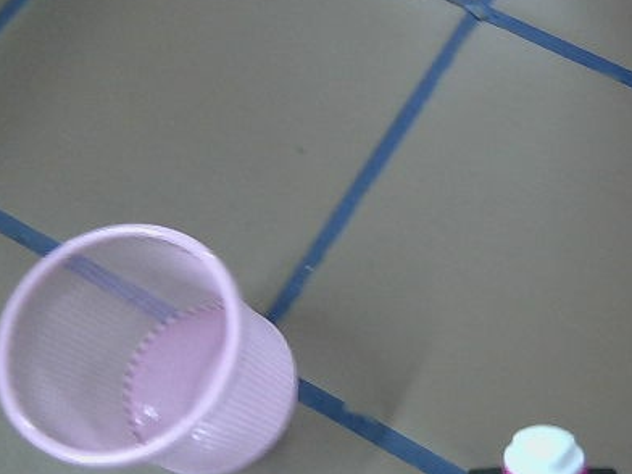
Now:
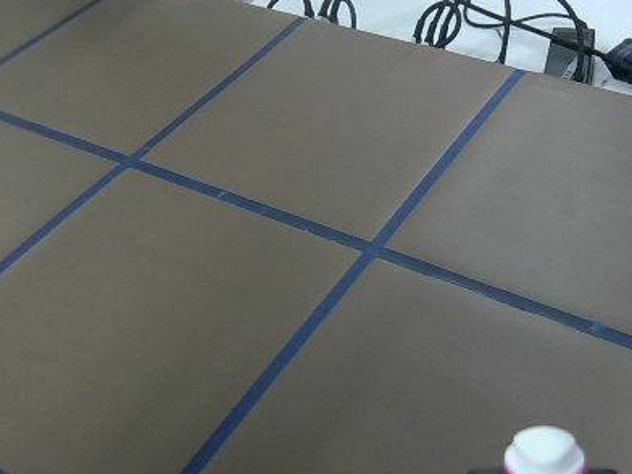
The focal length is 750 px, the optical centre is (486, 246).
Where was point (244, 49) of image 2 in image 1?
out of view
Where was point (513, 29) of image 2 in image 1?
out of view
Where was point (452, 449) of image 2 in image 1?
[198, 68]
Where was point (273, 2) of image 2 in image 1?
out of view
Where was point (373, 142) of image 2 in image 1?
out of view
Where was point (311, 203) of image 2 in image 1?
out of view
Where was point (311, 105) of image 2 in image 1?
out of view
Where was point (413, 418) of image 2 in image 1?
[163, 38]
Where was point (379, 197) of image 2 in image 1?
out of view
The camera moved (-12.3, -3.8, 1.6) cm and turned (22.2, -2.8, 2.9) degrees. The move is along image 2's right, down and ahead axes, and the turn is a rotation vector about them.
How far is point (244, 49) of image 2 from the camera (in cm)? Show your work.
Match in image 1: out of view, so can't triangulate
Depth ≈ 71.9 cm
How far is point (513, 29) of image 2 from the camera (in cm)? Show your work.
Match in image 1: out of view, so can't triangulate
Depth ≈ 81.5 cm
